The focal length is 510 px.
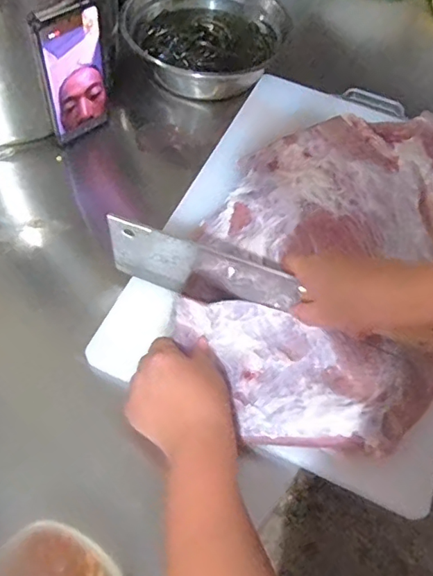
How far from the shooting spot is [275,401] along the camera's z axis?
1.440ft

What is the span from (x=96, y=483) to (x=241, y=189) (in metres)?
0.58

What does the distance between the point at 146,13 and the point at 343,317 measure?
1.686ft

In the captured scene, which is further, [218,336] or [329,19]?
[329,19]

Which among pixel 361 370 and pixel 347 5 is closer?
pixel 361 370

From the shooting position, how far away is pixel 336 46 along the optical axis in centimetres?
89.2

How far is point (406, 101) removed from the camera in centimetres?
89.5

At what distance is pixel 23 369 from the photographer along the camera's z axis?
0.83 meters

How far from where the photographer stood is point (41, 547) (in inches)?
15.42

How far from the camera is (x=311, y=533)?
117.3 centimetres

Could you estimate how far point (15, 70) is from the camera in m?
0.57

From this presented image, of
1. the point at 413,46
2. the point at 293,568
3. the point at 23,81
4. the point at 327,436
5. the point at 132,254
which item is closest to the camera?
the point at 327,436

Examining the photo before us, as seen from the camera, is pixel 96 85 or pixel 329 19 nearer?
pixel 96 85

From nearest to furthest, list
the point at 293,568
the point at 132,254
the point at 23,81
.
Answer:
the point at 132,254, the point at 23,81, the point at 293,568

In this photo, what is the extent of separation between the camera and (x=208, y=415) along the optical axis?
380mm

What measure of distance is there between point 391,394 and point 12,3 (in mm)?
551

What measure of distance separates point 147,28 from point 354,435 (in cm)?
56.8

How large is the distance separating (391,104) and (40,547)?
2.151 feet

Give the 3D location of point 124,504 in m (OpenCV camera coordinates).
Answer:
(-0.155, 0.365, 0.876)

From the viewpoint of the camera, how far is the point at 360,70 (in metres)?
0.90

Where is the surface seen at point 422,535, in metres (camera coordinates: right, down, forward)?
(0.465, 0.560, 1.206)

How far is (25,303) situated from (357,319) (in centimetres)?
59.8

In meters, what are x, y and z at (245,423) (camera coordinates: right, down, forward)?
(0.024, 0.113, 0.433)
